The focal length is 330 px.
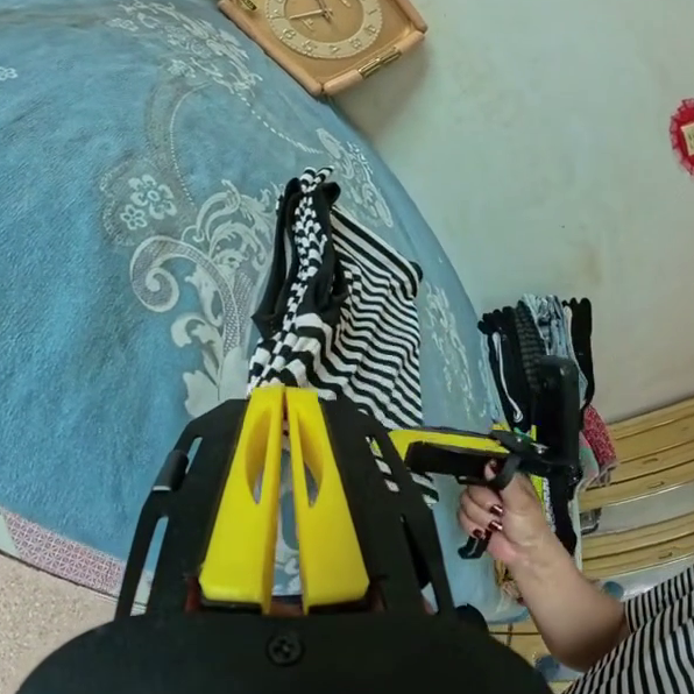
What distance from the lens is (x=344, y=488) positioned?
81 millimetres

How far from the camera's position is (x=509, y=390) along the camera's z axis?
1.013m

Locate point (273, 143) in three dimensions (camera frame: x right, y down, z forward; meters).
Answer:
(-0.089, -0.284, 0.406)

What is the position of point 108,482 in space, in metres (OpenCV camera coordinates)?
(-0.113, 0.062, 0.119)

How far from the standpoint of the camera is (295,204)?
32.7cm

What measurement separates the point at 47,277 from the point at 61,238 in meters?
0.029

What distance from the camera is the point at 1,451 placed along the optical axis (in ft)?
0.271

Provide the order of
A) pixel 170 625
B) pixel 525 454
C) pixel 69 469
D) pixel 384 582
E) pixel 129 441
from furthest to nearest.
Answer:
pixel 525 454, pixel 129 441, pixel 69 469, pixel 384 582, pixel 170 625

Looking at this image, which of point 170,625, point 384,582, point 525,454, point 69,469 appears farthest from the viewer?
point 525,454

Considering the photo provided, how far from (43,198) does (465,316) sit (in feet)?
3.602

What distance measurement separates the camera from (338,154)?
0.624m

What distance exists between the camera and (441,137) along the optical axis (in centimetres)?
87.3

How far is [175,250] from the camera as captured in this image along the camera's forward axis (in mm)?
206

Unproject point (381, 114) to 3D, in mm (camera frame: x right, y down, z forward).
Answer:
(124, -678, 846)

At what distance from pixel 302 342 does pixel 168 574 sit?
0.183 m

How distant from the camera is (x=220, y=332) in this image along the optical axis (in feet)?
0.700

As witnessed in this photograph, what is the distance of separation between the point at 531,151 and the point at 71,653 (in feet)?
4.000

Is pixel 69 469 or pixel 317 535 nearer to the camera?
pixel 317 535

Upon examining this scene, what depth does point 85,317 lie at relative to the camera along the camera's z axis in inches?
5.32

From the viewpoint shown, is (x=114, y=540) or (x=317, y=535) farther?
(x=114, y=540)

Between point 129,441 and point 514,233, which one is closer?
point 129,441

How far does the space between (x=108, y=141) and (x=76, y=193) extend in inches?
2.82

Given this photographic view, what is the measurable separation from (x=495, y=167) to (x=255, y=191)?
89.9 cm
